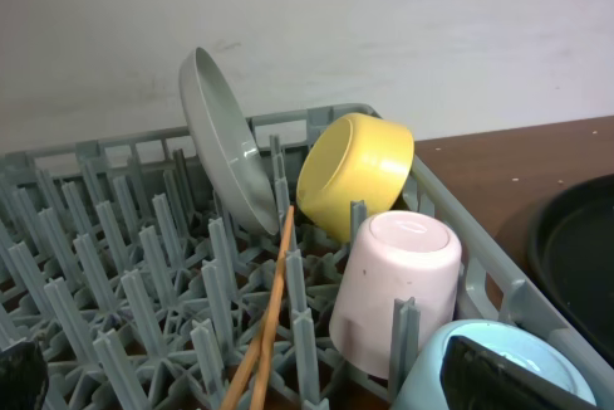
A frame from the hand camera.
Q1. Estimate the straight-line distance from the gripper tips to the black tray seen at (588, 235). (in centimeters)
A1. roughly 40.7 cm

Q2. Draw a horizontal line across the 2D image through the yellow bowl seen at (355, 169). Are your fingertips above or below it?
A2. In the 2D image, the fingertips are below the yellow bowl seen at (355, 169).

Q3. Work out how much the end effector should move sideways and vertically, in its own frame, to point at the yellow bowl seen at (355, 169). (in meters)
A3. It's 0.085 m to the right and 0.034 m down in the gripper's frame.

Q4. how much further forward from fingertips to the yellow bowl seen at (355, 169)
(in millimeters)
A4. Approx. 229 mm.

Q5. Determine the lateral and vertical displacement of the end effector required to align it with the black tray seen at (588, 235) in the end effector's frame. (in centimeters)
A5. The sideways and vertical offset from the gripper's axis to the black tray seen at (588, 235) is 30.7 cm to the right and 10.3 cm down.

